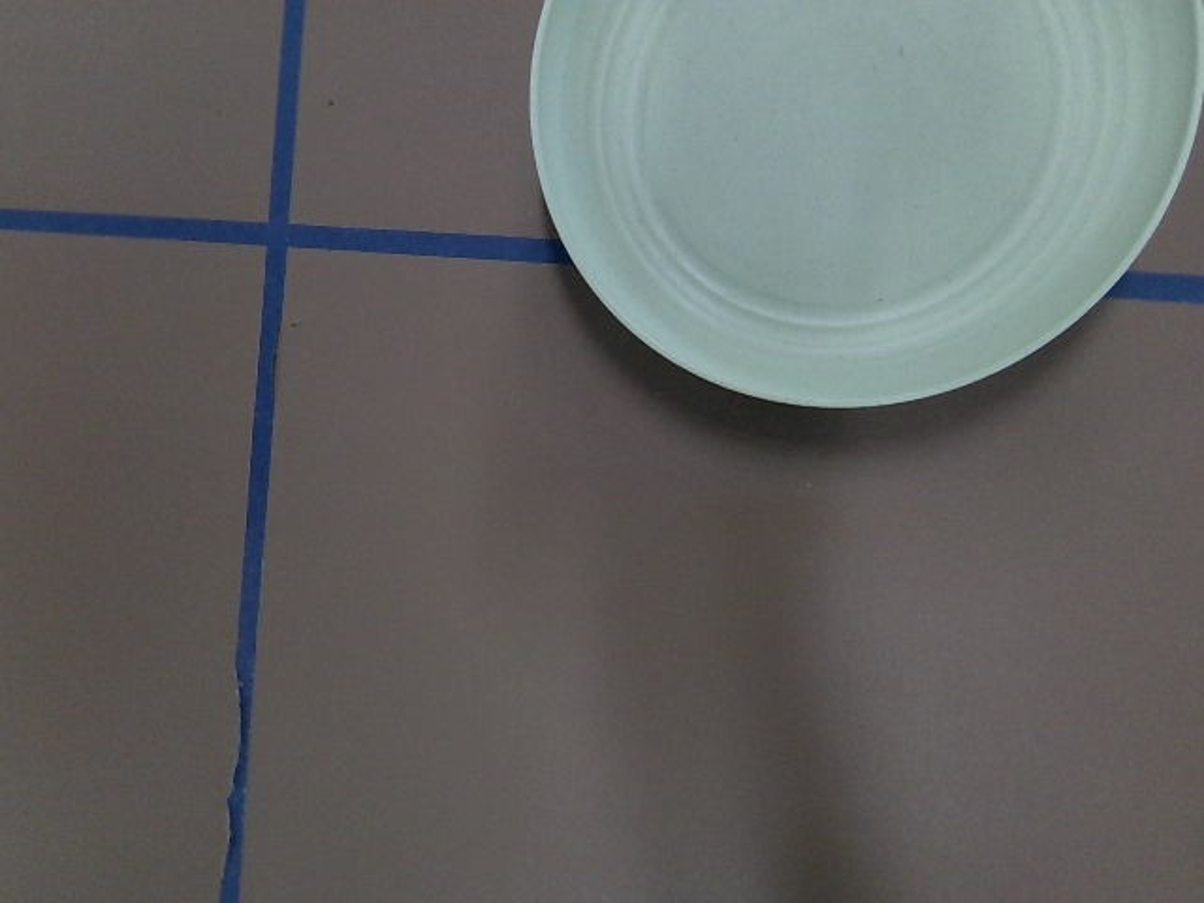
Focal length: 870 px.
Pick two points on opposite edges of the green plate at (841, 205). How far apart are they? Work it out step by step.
Real size ≈ 21.3 cm
Edges: (548, 203), (1167, 203)
Apparent size = 1167 − 548 = 619 px
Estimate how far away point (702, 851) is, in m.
0.36
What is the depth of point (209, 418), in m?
0.40
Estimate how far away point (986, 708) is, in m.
0.34
